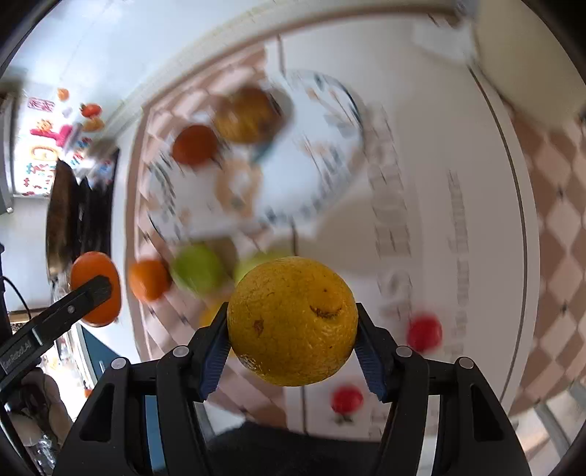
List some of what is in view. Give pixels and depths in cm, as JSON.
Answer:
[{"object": "yellow citrus", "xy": [292, 320], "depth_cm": 7.7}]

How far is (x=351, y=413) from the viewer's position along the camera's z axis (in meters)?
0.187

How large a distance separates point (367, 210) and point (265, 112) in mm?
125

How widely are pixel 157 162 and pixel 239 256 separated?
0.190 metres

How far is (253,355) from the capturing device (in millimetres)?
80

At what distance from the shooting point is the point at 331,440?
0.629 feet

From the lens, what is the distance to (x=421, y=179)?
0.546ft

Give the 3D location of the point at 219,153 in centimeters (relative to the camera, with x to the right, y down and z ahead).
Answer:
(-8.5, -11.1, 24.0)

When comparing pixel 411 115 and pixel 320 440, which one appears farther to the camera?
pixel 320 440

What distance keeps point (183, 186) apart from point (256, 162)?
0.114 metres

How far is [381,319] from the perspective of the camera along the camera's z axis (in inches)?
7.12

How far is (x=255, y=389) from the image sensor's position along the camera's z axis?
232 millimetres

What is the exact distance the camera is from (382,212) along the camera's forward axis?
0.594 feet

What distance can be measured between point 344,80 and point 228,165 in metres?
0.161

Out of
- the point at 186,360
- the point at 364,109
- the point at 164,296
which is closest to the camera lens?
the point at 186,360

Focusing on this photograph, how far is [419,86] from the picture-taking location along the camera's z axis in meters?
0.158

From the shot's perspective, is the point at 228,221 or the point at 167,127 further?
the point at 167,127

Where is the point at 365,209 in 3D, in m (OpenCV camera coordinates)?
(0.064, -0.034, 0.187)
